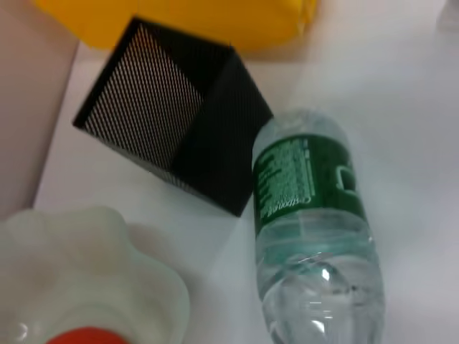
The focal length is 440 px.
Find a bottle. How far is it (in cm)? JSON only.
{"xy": [319, 281], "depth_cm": 18.4}
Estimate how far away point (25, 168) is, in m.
0.374
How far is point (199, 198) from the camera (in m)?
0.325
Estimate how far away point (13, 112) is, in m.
0.359
